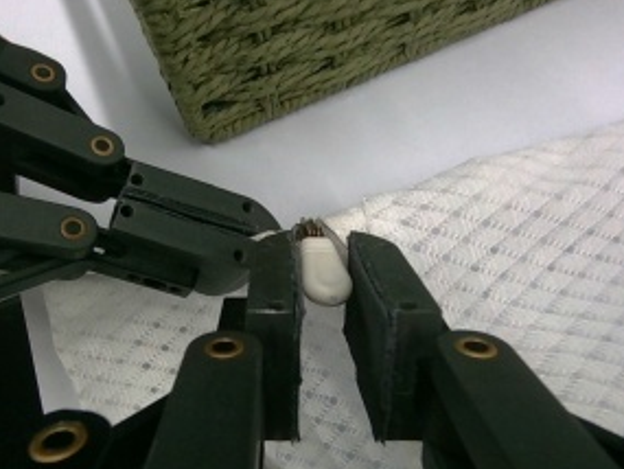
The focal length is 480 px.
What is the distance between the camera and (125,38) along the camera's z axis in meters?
0.213

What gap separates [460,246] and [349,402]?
6.1 cm

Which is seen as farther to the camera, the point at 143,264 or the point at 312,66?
the point at 312,66

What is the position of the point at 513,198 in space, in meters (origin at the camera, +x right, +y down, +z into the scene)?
(0.067, -0.012, 0.163)

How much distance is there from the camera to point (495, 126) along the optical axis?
0.178m

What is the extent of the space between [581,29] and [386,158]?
0.320ft

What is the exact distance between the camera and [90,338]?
145mm

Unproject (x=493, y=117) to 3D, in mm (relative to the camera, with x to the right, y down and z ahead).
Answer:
(66, -43, 180)

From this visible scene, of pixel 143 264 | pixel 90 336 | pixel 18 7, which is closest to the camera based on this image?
pixel 143 264

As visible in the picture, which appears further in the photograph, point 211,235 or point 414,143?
point 414,143

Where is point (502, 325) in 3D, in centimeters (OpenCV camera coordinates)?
(5.6, 2.7, 14.5)

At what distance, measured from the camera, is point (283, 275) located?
7.7 centimetres

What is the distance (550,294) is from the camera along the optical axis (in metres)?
0.148

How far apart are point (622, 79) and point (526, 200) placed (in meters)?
0.066

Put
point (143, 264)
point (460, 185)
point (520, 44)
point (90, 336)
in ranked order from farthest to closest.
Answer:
point (520, 44) > point (460, 185) > point (90, 336) > point (143, 264)

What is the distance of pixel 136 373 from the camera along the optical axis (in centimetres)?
13.5

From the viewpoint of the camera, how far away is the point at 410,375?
7.1 centimetres

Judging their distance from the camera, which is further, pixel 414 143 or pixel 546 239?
pixel 414 143

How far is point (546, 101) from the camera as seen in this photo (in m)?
0.181

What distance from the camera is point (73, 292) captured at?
0.499ft

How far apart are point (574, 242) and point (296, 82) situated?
10.7 cm

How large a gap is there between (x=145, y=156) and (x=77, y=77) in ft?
0.194

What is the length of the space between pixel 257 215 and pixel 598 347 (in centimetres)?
10.3
